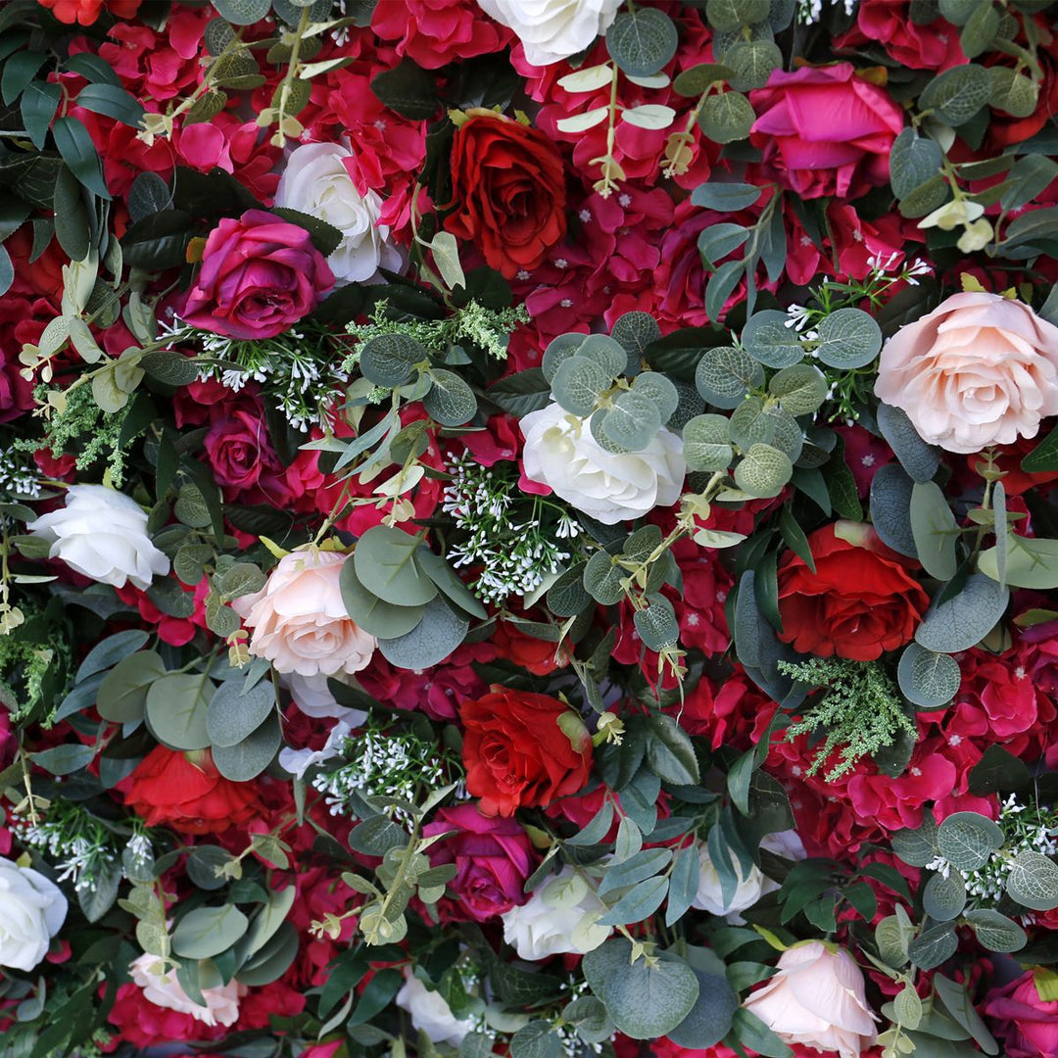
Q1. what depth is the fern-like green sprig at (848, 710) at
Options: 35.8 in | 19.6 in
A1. 35.8 in

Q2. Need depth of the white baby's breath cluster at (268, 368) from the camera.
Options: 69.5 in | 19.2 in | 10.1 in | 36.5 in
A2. 36.5 in

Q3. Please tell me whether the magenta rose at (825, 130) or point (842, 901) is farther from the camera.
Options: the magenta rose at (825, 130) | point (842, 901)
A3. point (842, 901)

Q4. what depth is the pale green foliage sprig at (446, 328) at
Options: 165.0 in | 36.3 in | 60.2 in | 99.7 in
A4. 36.3 in

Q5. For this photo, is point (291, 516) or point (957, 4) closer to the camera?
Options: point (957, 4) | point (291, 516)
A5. point (957, 4)

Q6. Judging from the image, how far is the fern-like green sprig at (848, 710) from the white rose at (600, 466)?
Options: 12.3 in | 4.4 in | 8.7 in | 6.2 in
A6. 8.7 in

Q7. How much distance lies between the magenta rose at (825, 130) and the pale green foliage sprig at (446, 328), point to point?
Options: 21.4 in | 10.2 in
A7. 10.2 in

